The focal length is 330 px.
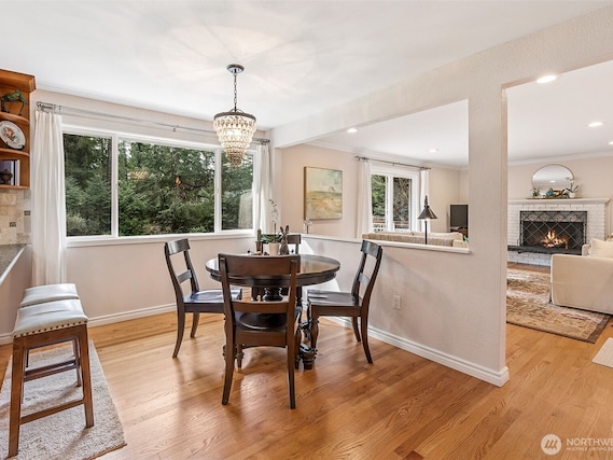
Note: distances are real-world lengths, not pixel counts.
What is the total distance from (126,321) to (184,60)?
275 cm

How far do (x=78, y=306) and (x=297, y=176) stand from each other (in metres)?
3.64

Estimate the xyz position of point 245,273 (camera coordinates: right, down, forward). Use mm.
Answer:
(-381, 265, 1995)

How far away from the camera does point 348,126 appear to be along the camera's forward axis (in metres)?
3.47

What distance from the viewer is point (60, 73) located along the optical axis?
8.96ft

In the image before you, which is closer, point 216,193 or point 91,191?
point 91,191

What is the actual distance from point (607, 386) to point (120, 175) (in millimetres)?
4696

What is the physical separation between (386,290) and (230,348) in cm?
162

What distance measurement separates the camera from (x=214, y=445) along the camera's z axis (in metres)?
1.70

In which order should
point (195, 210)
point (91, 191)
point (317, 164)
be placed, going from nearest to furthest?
point (91, 191)
point (195, 210)
point (317, 164)

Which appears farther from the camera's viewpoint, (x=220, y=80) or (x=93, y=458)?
(x=220, y=80)

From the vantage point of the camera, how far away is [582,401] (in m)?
2.18

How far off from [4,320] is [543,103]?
19.4ft

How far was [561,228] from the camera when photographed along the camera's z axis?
7183 millimetres

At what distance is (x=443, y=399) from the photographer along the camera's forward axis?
2.18 metres

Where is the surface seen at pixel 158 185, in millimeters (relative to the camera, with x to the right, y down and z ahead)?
(-1792, -534, 3892)

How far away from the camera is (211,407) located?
203 centimetres

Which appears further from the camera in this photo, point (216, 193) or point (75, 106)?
point (216, 193)

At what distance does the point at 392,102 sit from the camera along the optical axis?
3041mm

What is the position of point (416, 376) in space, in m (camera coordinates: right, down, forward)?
(0.82, 1.10, 2.47)

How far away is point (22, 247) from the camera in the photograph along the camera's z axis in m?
2.76

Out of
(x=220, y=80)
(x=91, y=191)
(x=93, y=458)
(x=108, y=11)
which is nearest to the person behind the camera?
(x=93, y=458)

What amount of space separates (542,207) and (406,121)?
4.84 meters
